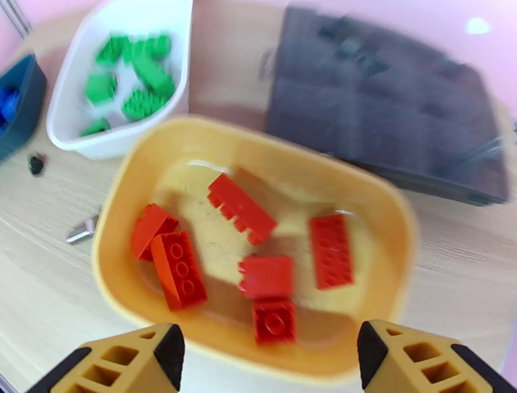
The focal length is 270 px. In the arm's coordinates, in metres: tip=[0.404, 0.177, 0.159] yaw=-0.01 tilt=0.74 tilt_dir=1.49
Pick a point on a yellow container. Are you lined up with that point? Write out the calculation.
Yellow container: at (258, 135)
Where the gripper would land if it went straight down: (261, 305)
Gap right in the picture: about -0.002 m
Gap up in the picture: about 0.126 m
Picture right, in the arm's axes = (cos(yaw), sin(yaw)) = (cos(-0.01), sin(-0.01)) = (1.000, -0.010)
Picture up, in the arm's axes = (-sin(yaw), cos(yaw)) = (0.010, 1.000)
Move = gap right * picture right + gap up * picture up = -0.002 * (1.000, -0.010) + 0.126 * (0.010, 1.000) = (-0.001, 0.126) m
Goal = tip + move = (0.404, 0.177) + (-0.001, 0.126) = (0.403, 0.303) m
Length of the move = sqrt((-0.001)^2 + 0.126^2) = 0.126 m
Lined up (within 0.02 m)? 0.126 >= 0.02, so no
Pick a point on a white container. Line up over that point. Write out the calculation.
White container: at (97, 139)
Where the gripper would land if it went straight down: (261, 305)
Gap right in the picture: about -0.144 m
Gap up in the picture: about 0.131 m
Picture right, in the arm's axes = (cos(yaw), sin(yaw)) = (cos(-0.01), sin(-0.01)) = (1.000, -0.010)
Picture up, in the arm's axes = (-sin(yaw), cos(yaw)) = (0.010, 1.000)
Move = gap right * picture right + gap up * picture up = -0.144 * (1.000, -0.010) + 0.131 * (0.010, 1.000) = (-0.143, 0.132) m
Goal = tip + move = (0.404, 0.177) + (-0.143, 0.132) = (0.261, 0.309) m
Length of the move = sqrt((-0.143)^2 + 0.132^2) = 0.195 m
Lined up already (within 0.02 m)? 0.195 >= 0.02, so no
